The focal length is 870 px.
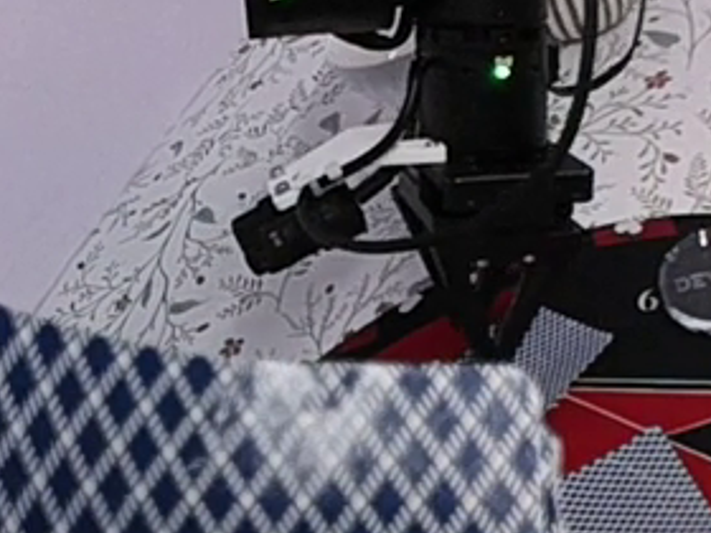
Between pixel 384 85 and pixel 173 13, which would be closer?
pixel 384 85

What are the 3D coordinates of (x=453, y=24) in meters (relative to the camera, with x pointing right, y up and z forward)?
(0.039, 0.095, 0.332)

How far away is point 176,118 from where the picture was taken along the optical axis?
2.607 ft

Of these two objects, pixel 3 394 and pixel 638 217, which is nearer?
pixel 3 394

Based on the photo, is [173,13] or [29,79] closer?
[29,79]

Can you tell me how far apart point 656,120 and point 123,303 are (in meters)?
0.381

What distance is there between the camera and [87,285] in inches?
25.51

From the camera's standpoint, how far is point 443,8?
331mm

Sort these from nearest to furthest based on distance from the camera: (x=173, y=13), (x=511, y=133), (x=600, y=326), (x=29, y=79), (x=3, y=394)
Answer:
(x=3, y=394) < (x=511, y=133) < (x=600, y=326) < (x=29, y=79) < (x=173, y=13)

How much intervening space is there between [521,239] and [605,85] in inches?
9.18

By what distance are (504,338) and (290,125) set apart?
1.138ft

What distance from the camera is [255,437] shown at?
5.9 cm

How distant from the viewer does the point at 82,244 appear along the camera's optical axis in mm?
703

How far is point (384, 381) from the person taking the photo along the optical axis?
0.210 ft

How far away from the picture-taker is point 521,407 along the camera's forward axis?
0.066 metres

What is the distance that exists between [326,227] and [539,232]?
0.291ft

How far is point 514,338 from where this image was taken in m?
0.387

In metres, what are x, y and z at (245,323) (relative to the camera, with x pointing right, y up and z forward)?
(-0.068, -0.035, 0.526)

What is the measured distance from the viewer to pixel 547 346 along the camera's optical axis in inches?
15.94

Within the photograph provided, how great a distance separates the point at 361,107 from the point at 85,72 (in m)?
0.245

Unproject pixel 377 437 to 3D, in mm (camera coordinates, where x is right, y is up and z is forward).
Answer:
(2, -12, 62)

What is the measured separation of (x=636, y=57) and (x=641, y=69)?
16 millimetres

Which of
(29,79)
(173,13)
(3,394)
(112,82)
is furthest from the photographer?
(173,13)
